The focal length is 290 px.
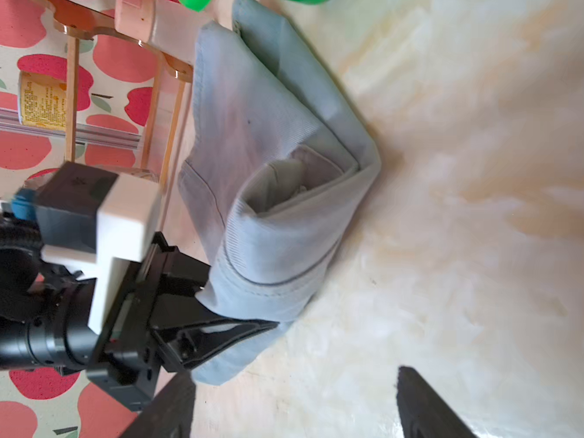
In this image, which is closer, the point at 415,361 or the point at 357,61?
the point at 415,361

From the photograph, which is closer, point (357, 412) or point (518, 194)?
point (518, 194)

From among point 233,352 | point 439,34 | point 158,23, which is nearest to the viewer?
point 439,34

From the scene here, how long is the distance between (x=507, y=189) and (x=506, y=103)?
3.5 centimetres

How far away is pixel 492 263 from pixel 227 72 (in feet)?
0.80

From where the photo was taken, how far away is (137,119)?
2.683 ft

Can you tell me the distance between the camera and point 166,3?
35.9 centimetres

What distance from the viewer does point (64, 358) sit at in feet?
0.59

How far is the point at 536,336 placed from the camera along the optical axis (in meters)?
0.12

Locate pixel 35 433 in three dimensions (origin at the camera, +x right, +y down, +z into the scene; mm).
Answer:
(-573, 446, 642)

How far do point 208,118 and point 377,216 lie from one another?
219 mm

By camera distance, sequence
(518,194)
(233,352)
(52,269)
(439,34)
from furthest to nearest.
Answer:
(233,352) > (52,269) > (439,34) > (518,194)

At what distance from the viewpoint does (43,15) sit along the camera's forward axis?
1.757 feet

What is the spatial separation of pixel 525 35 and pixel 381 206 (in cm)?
9.4

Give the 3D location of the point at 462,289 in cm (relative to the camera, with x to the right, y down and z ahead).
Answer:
(8.1, 3.1, 13.8)

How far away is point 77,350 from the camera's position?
17.7 centimetres

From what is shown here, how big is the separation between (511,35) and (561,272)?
0.311 feet

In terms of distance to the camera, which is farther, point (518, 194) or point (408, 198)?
point (408, 198)

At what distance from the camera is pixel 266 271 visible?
0.503ft

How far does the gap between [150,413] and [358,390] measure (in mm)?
147

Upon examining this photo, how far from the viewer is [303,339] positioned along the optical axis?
0.745 ft

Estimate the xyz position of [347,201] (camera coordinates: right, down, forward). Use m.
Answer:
(0.031, -0.009, 0.161)

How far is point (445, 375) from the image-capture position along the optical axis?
143mm
